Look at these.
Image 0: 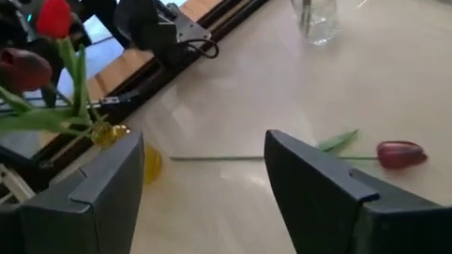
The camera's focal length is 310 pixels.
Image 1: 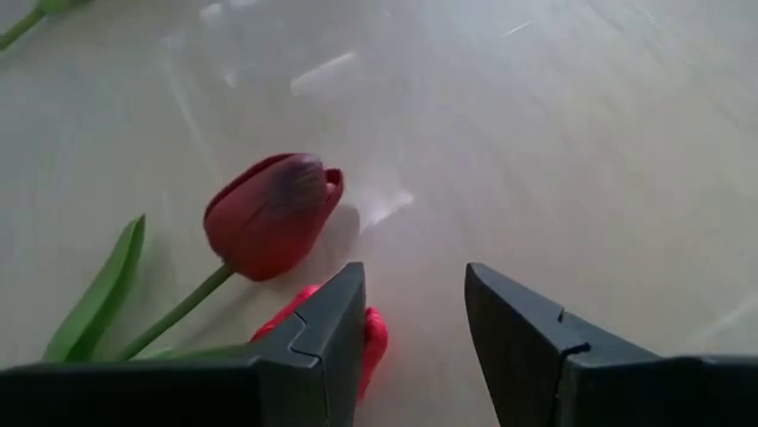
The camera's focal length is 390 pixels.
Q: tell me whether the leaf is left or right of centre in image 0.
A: right
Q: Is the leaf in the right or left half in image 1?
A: left
